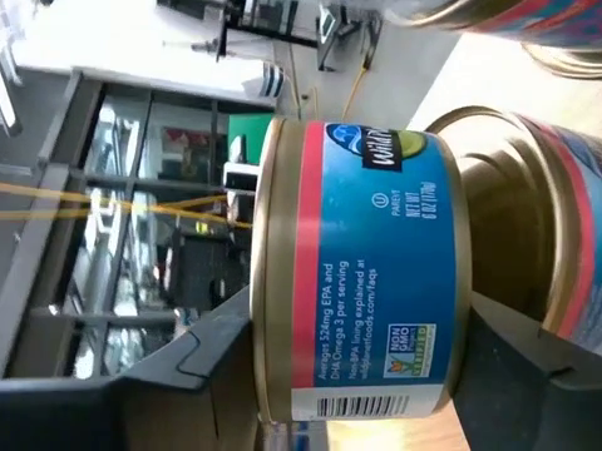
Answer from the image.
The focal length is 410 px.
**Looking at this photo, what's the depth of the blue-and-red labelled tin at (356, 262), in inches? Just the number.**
3.1

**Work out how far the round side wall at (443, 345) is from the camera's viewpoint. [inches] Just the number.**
3.2

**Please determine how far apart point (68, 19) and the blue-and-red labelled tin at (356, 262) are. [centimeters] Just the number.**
509.7

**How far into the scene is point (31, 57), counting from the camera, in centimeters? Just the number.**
405.8

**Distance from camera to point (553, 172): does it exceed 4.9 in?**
no

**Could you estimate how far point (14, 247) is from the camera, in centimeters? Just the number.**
344.1

